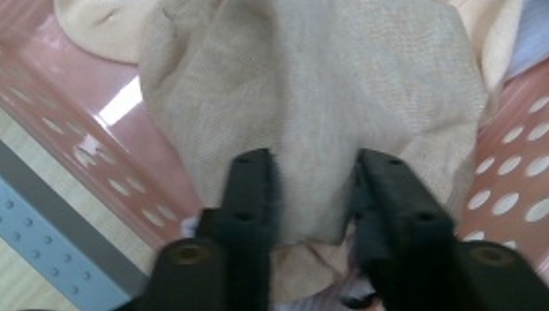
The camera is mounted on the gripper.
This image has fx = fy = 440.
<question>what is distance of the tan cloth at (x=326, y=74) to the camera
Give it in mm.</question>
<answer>The distance between the lens and the tan cloth at (x=326, y=74) is 103 mm.</answer>
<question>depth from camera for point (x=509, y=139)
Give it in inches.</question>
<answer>The range from the camera to point (x=509, y=139) is 6.4 in.</answer>
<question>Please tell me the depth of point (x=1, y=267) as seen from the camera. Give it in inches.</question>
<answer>From where the picture was taken, point (x=1, y=267) is about 7.3 in away.</answer>
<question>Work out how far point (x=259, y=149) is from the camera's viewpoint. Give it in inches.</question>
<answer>The distance between the lens and point (x=259, y=149) is 4.1 in.</answer>
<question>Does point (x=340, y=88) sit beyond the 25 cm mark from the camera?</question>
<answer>No.</answer>
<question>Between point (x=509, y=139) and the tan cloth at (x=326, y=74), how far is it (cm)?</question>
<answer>Measured in 3D, the distance from the tan cloth at (x=326, y=74) to point (x=509, y=139) is 9.6 cm.</answer>
